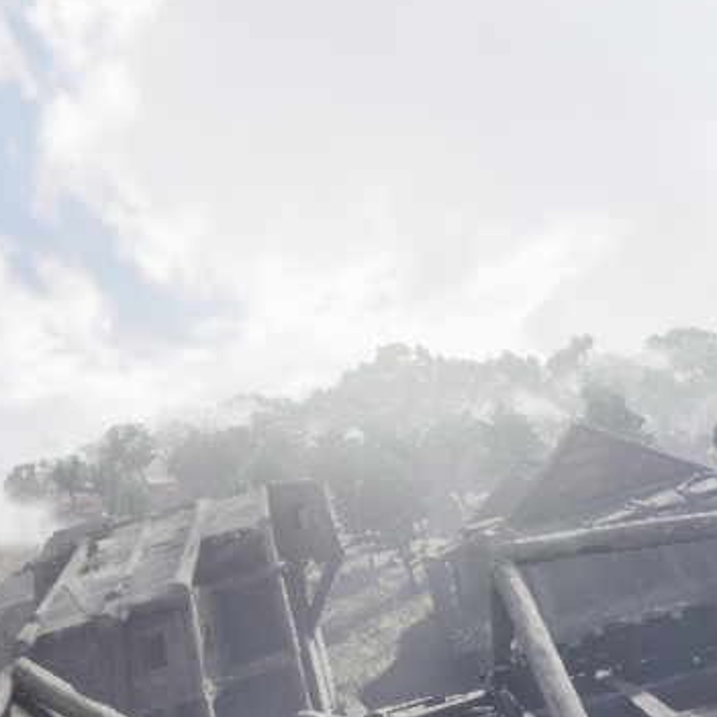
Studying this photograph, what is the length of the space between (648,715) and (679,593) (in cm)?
1185

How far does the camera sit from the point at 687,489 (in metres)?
25.0

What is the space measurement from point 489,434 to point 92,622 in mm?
38806

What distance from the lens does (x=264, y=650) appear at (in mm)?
24771

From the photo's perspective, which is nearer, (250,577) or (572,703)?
(572,703)

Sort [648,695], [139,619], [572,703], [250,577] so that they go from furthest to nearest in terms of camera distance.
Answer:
[250,577] > [139,619] > [648,695] > [572,703]

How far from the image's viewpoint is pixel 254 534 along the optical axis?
2342 centimetres

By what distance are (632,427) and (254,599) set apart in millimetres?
27425

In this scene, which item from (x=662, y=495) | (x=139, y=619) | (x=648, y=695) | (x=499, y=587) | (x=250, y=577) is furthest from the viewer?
(x=662, y=495)

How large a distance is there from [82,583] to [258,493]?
264 inches

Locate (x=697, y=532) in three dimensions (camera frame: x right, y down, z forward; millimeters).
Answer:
(5992, 3045, 12010)

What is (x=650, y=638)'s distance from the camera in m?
14.9

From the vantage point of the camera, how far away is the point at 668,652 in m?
15.1

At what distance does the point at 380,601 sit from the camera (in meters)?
42.8

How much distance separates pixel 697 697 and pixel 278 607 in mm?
13700

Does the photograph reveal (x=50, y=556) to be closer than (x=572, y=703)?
No

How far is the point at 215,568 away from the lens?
23.4 meters

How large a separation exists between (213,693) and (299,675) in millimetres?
3319

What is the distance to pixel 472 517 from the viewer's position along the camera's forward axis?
34830mm

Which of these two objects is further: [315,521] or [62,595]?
[315,521]

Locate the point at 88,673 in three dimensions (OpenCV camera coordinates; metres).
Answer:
(-8.07, 9.34, 20.29)

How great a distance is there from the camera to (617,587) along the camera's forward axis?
24.8 m

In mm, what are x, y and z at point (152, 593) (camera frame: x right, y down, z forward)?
(-6351, 7158, 20662)
